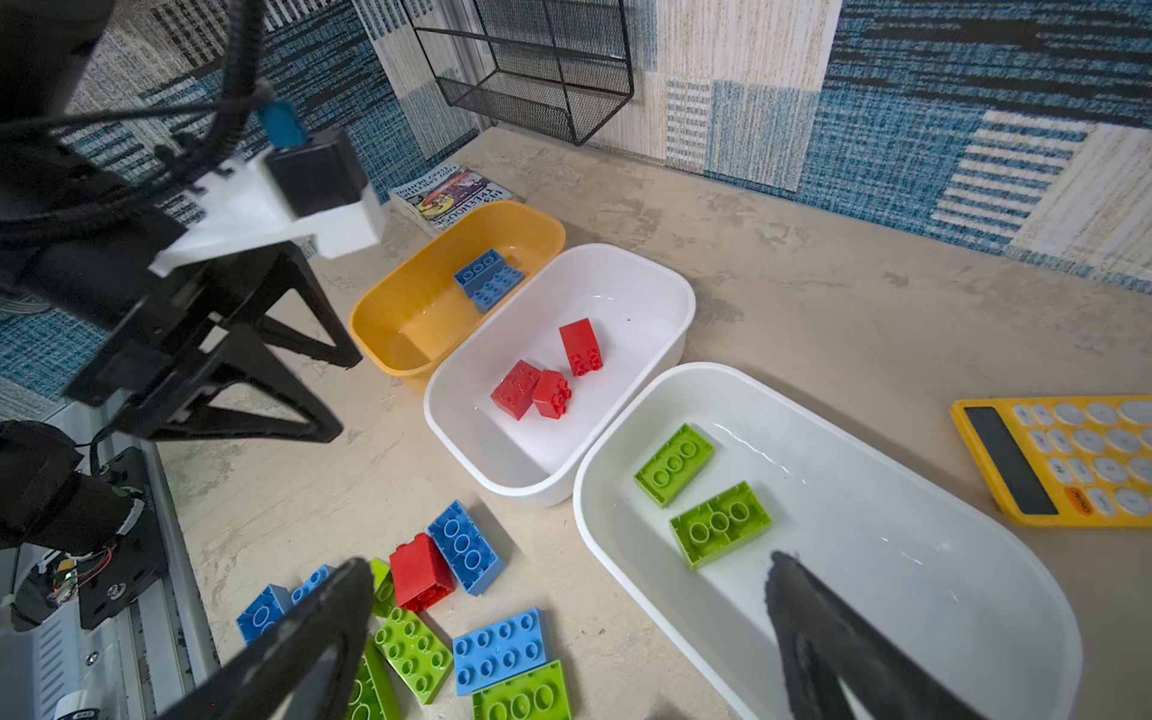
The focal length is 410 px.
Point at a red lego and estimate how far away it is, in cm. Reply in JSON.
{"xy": [422, 576], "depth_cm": 30.6}
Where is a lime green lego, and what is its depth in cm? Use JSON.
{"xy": [530, 696], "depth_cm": 26.7}
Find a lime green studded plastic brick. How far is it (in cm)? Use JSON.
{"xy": [726, 521], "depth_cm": 28.9}
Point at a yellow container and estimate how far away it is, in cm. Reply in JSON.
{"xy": [414, 316], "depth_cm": 51.6}
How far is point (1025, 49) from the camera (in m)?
0.325
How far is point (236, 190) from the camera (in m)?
0.178
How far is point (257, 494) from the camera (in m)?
0.421
